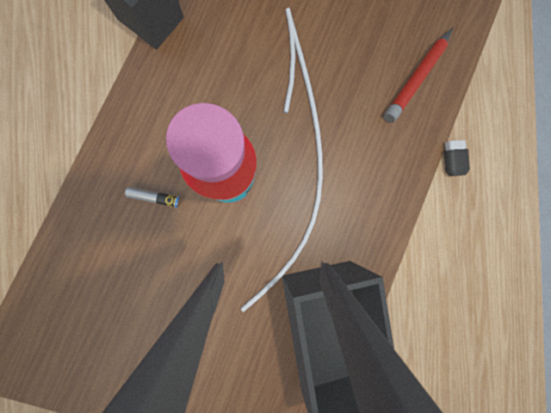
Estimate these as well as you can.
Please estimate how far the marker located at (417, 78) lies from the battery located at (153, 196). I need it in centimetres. 28.6 cm
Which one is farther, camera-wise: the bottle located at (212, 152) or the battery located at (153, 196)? The battery
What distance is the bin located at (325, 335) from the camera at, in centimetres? 21.2 cm
